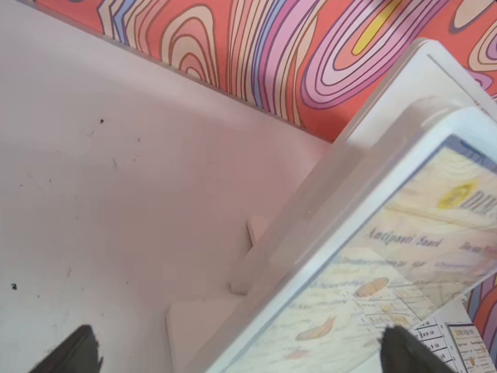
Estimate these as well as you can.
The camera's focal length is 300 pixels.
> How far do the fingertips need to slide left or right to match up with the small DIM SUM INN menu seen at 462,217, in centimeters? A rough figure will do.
12 centimeters to the right
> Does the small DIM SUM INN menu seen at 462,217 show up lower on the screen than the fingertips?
no
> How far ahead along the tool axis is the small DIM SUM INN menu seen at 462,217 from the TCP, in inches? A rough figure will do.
3 inches
